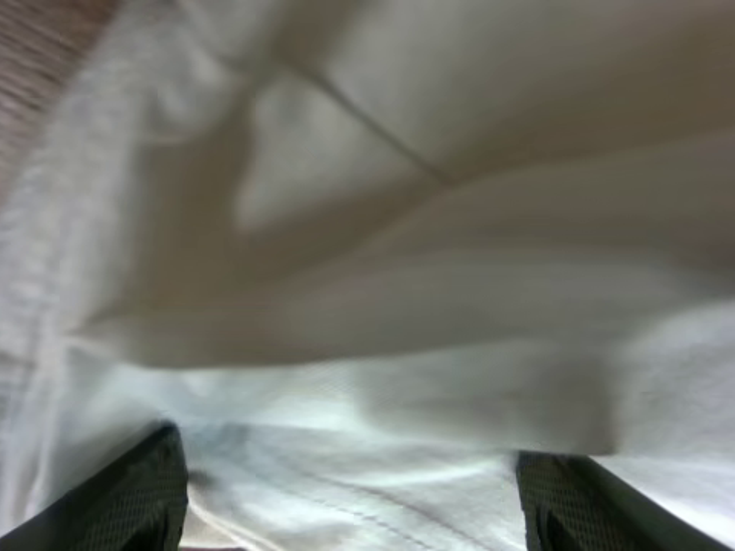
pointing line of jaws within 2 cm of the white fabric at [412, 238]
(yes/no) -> No.
